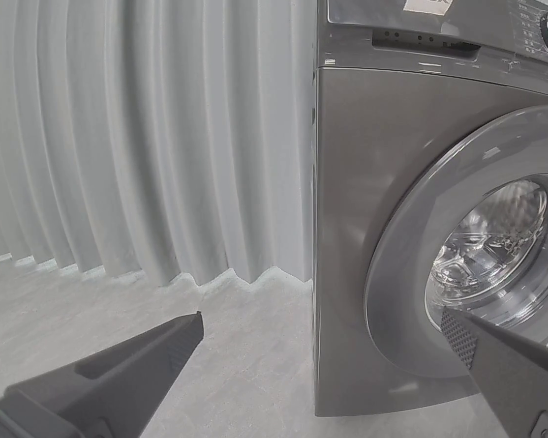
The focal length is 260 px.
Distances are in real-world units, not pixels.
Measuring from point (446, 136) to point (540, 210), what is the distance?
31.1cm

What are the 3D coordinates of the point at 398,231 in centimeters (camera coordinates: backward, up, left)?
(-24.7, -1.6, -12.8)

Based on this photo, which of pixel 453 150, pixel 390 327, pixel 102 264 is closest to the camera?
pixel 453 150

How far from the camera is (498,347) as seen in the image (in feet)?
0.185

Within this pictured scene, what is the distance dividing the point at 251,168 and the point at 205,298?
0.512 m

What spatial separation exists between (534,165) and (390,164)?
185mm

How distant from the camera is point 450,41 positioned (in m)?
0.174

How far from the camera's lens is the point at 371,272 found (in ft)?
0.902

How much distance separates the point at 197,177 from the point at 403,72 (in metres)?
0.762

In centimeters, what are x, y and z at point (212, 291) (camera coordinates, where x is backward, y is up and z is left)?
(-98.6, -28.0, 23.9)

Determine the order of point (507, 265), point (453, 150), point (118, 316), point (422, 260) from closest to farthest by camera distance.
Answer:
point (453, 150)
point (422, 260)
point (507, 265)
point (118, 316)

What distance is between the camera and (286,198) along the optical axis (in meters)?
0.837

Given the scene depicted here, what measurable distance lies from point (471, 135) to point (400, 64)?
0.102 metres

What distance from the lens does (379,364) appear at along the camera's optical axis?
396 millimetres

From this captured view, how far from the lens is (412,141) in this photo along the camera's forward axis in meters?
0.233

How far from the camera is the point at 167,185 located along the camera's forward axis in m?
0.860

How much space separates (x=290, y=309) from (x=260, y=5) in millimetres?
987

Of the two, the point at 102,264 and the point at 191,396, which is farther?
the point at 102,264

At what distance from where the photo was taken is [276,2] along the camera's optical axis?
0.578 metres

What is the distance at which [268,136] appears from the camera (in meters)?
0.765

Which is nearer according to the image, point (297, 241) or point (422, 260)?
point (422, 260)

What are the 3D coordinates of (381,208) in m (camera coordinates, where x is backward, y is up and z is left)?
(-0.272, 0.011, -0.121)

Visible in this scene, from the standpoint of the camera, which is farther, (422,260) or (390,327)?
(390,327)
